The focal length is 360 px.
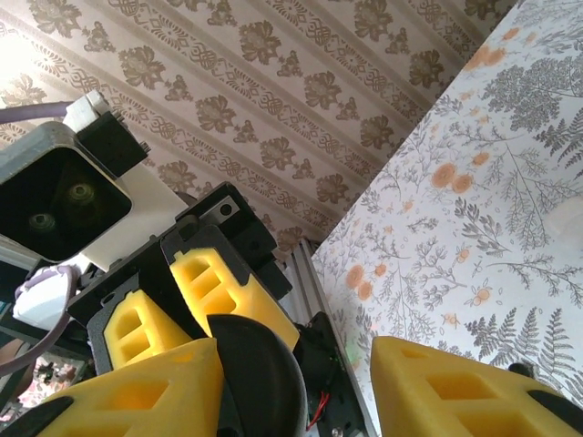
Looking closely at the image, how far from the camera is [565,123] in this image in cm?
38.5

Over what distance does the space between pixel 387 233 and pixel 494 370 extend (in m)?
0.491

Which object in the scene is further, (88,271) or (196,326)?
(88,271)

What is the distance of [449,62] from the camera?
650mm

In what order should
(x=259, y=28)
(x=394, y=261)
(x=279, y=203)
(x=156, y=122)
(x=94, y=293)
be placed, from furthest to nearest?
(x=279, y=203), (x=156, y=122), (x=259, y=28), (x=394, y=261), (x=94, y=293)

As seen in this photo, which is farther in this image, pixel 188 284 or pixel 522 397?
pixel 188 284

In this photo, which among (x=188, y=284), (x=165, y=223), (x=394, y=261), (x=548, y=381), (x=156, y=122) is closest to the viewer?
(x=188, y=284)

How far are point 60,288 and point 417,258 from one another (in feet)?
1.335

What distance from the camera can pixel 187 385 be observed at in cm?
6.7

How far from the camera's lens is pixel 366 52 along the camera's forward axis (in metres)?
0.620

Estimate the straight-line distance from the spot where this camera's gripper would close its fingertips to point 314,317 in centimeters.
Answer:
51.4

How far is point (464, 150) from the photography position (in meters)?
0.495

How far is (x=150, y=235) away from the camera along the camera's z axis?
173 mm

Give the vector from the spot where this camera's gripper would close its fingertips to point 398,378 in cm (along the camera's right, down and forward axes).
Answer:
(2.0, -0.3, -2.1)

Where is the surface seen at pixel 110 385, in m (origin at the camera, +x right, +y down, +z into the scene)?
(-0.035, 0.032, 0.067)

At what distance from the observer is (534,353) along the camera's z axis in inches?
12.12

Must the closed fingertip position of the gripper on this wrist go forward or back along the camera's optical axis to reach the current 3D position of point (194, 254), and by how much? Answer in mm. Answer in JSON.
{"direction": "forward", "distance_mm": 51}

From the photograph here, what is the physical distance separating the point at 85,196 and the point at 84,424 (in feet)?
0.333

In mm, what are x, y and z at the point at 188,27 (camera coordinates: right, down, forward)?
(-169, -303, 561)

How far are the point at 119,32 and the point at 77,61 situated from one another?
8.3cm

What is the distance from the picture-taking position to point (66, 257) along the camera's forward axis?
145mm

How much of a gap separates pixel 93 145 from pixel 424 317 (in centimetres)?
39.5

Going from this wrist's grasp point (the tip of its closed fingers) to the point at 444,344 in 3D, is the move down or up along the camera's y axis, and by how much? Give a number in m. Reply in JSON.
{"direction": "down", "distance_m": 0.102}

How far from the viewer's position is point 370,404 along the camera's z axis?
1.401ft

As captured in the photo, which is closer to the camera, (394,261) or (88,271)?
(88,271)

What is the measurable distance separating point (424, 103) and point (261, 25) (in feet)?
1.098

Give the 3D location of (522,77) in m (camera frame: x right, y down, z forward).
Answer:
(0.303, -0.186, 0.467)
